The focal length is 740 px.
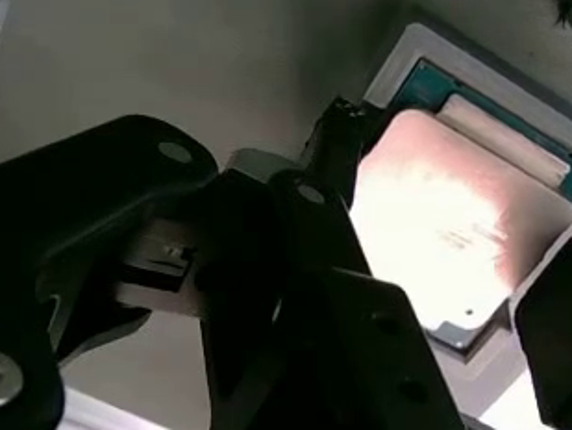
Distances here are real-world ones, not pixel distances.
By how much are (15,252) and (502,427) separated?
6.19 inches

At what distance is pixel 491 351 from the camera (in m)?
0.164

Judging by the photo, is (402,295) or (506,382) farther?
(506,382)

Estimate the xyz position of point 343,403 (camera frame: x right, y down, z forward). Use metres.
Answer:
(0.006, 0.020, 0.077)

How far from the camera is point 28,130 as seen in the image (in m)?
0.168

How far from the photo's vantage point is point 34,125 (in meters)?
0.167

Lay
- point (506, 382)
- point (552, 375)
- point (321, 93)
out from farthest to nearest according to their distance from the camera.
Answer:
point (506, 382), point (321, 93), point (552, 375)

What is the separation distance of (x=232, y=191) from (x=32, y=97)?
7.1 centimetres

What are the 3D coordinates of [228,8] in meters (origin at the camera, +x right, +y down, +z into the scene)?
(-0.011, -0.040, 0.147)

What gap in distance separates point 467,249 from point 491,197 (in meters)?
0.013

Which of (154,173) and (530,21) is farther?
(530,21)

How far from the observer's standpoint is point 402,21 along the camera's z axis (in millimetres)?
136

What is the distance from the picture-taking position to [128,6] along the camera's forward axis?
0.151m

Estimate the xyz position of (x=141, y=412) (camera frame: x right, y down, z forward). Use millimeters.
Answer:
(-39, 55, 209)

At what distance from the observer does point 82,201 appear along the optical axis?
93 millimetres

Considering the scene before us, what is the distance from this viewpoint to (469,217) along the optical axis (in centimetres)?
14.5

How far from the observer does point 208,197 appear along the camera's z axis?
0.361 feet

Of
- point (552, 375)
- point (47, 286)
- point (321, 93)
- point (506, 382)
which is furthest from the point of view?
point (506, 382)

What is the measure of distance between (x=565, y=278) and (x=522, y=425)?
77 millimetres

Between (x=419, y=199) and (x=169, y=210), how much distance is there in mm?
57

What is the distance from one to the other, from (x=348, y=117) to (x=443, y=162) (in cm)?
2.0

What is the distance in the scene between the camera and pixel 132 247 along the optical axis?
0.104 metres

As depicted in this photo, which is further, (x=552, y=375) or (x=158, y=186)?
(x=552, y=375)
